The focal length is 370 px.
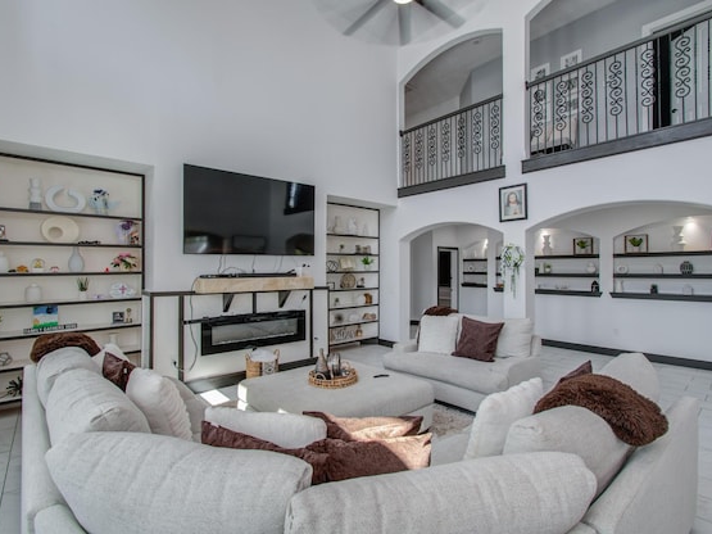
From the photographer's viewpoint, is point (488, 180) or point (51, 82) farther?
point (488, 180)

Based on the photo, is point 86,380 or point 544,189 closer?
point 86,380

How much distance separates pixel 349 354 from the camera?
19.7ft

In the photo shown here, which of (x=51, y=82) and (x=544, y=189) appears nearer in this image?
(x=51, y=82)

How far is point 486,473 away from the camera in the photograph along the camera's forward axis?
937mm

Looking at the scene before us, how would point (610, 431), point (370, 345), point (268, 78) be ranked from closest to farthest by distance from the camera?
point (610, 431) → point (268, 78) → point (370, 345)

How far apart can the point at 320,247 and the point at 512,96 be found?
338cm

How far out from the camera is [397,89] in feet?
22.1

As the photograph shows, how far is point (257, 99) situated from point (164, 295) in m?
2.75

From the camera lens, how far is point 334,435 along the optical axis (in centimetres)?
133

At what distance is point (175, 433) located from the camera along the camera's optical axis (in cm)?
164

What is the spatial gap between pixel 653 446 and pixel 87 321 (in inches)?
192

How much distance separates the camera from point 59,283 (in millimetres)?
3974

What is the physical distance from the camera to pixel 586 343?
6.13m

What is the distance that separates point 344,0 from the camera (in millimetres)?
2382

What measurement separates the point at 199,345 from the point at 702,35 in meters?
7.94

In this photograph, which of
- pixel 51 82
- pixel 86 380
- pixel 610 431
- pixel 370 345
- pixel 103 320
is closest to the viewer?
pixel 610 431

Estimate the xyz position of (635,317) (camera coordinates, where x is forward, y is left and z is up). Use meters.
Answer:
(5.60, -4.18, -0.76)

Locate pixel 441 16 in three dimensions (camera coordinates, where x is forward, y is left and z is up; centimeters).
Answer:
(254, -58, 170)

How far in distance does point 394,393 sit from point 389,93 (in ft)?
18.0

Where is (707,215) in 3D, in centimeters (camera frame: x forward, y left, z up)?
(510, -478, 71)

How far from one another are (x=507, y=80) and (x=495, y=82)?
8.03 feet

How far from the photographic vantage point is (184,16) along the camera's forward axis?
14.0ft
